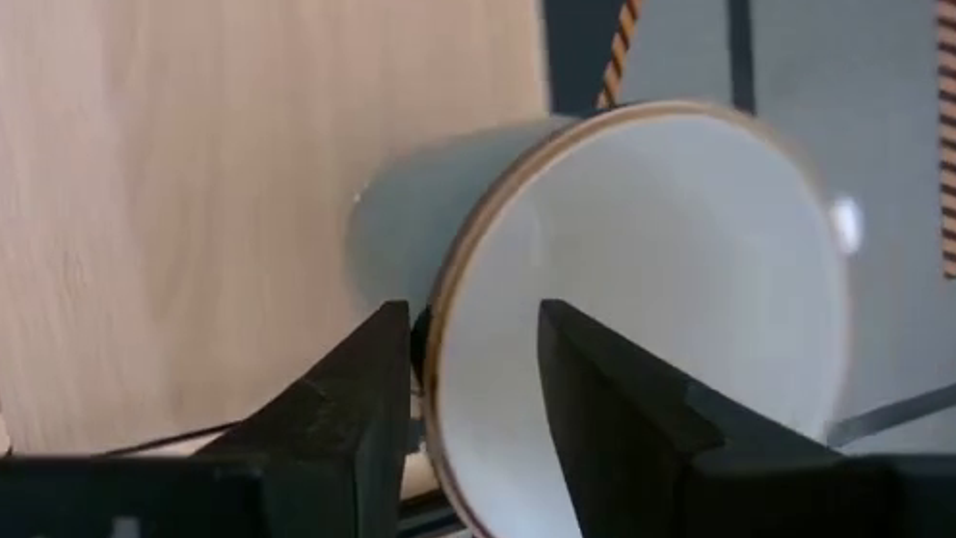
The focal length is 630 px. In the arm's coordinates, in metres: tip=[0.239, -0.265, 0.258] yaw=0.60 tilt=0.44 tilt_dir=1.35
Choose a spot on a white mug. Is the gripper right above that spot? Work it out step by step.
White mug: at (646, 213)
Spot straight below the gripper: (480, 321)
Gap right in the picture ≈ 0.040 m
Gap up in the picture ≈ 0.018 m
Picture right, in the arm's axes = (cos(yaw), sin(yaw)) = (cos(0.60), sin(0.60)) = (0.825, 0.565)
Picture up, in the arm's axes = (-sin(yaw), cos(yaw)) = (-0.565, 0.825)
Move = gap right * picture right + gap up * picture up = 0.040 * (0.825, 0.565) + 0.018 * (-0.565, 0.825) = (0.023, 0.037) m
Target = tip + move = (0.239, -0.265) + (0.023, 0.037) = (0.262, -0.228) m
Distance to move = sqrt(0.023^2 + 0.037^2) = 0.044 m
Lined up (within 0.02 m)? 0.044 >= 0.02, so no
